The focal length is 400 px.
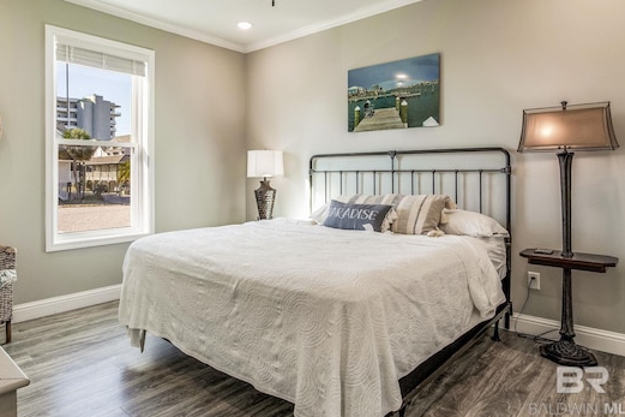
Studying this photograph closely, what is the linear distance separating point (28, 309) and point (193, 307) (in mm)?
2028

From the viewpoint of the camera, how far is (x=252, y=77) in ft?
16.0

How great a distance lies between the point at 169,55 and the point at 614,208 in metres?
4.09

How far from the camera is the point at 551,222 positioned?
295 cm

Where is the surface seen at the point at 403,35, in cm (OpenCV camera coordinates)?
(81, -155, 356)

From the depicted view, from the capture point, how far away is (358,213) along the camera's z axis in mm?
3158

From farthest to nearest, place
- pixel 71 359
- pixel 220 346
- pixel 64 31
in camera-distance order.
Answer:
pixel 64 31, pixel 71 359, pixel 220 346

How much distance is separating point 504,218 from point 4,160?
3.92m

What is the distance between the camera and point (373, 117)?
379cm

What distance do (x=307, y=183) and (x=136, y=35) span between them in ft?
7.53

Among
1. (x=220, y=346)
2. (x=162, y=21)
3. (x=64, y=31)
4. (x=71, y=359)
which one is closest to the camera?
(x=220, y=346)

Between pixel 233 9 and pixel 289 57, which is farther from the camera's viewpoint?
pixel 289 57

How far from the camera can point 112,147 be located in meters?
3.84

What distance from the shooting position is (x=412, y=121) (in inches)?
140

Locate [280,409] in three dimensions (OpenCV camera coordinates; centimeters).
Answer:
(-17, 102, 208)

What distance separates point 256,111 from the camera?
4.87 metres

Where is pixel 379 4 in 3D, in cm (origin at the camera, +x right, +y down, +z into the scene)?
(61, -187, 362)

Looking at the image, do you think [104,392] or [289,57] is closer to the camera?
[104,392]

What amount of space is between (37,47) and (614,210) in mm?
4493

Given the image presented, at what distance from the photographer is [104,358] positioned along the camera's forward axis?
102 inches

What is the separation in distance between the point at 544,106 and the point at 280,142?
105 inches

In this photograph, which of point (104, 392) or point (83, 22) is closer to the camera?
point (104, 392)

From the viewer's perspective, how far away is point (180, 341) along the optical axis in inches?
88.4
